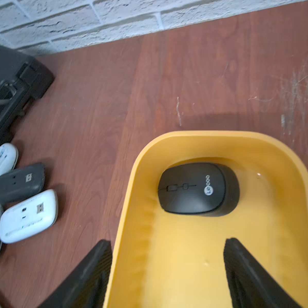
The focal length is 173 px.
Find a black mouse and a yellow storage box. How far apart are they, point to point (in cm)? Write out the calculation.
Black mouse: pixel (197, 189), depth: about 19.3 cm
Yellow storage box: pixel (304, 171), depth: about 14.0 cm
Gap in the image plane: about 8.2 cm
Depth gap = 19.3 - 14.0 = 5.3 cm
Distance = sqrt(gap in the image plane^2 + depth gap^2) = sqrt(8.2^2 + 5.3^2) = 9.8 cm
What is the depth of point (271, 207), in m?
0.191
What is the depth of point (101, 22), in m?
0.385
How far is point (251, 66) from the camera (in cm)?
26.7
